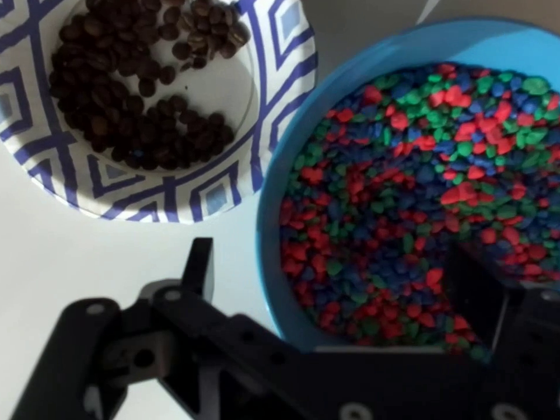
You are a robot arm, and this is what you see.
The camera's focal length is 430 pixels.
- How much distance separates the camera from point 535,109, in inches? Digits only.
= 8
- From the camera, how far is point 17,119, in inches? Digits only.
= 7
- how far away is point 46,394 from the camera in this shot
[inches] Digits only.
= 3
